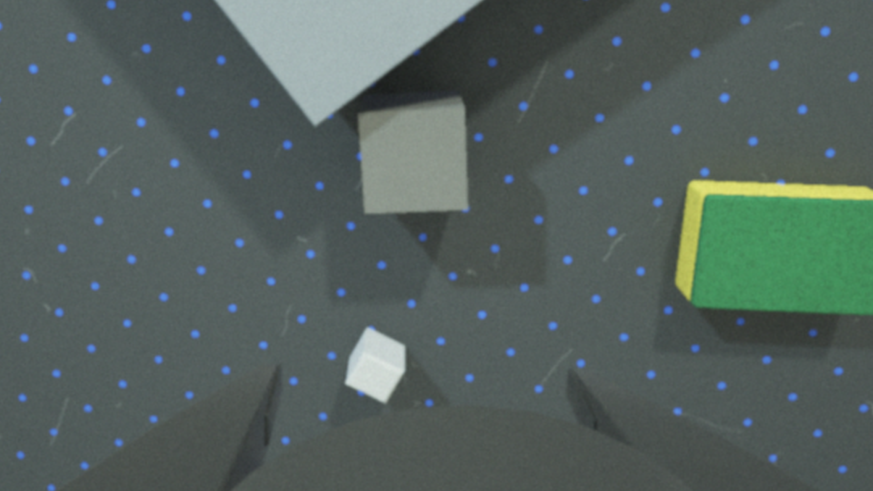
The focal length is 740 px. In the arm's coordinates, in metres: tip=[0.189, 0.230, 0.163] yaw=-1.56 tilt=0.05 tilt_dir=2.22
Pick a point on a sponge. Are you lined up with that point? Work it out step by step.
Sponge: pixel (785, 247)
Going straight down, the gripper lands at: (419, 167)
Offset right in the image ≈ 0.173 m
Offset up in the image ≈ -0.040 m
Image right, in the arm's axes = (cos(yaw), sin(yaw)) = (cos(-1.56), sin(-1.56)) = (0.011, -1.000)
Image up, in the arm's axes = (-sin(yaw), cos(yaw)) = (1.000, 0.011)
Move = offset right × image right + offset up × image up = 0.173 × (0.011, -1.000) + (-0.040) × (1.000, 0.011) = (-0.038, -0.173) m
New position = tip + move = (0.189, 0.230) + (-0.038, -0.173) = (0.151, 0.057) m
Length of the move = √((-0.038)² + (-0.173)²) = 0.177 m
Lined up (within 0.02 m)? 0.177 ≥ 0.02, so no
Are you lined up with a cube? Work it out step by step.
Cube: pixel (413, 152)
Going straight down, the gripper lands at: (419, 167)
Offset right in the image ≈ -0.002 m
Offset up in the image ≈ 0.007 m
Image right, in the arm's axes = (cos(yaw), sin(yaw)) = (cos(-1.56), sin(-1.56)) = (0.011, -1.000)
Image up, in the arm's axes = (-sin(yaw), cos(yaw)) = (1.000, 0.011)
Move = offset right × image right + offset up × image up = -0.002 × (0.011, -1.000) + 0.007 × (1.000, 0.011) = (0.007, 0.002) m
New position = tip + move = (0.189, 0.230) + (0.007, 0.002) = (0.196, 0.232) m
Length of the move = √(0.007² + 0.002²) = 0.007 m
Lined up (within 0.02 m)? 0.007 < 0.02, so yes
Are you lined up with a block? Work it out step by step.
Block: pixel (376, 365)
Going straight down, the gripper lands at: (419, 167)
Offset right in the image ≈ -0.018 m
Offset up in the image ≈ -0.108 m
Image right, in the arm's axes = (cos(yaw), sin(yaw)) = (cos(-1.56), sin(-1.56)) = (0.011, -1.000)
Image up, in the arm's axes = (-sin(yaw), cos(yaw)) = (1.000, 0.011)
Move = offset right × image right + offset up × image up = -0.018 × (0.011, -1.000) + (-0.108) × (1.000, 0.011) = (-0.108, 0.017) m
New position = tip + move = (0.189, 0.230) + (-0.108, 0.017) = (0.081, 0.247) m
Length of the move = √((-0.108)² + 0.017²) = 0.109 m
Lined up (within 0.02 m)? 0.109 ≥ 0.02, so no
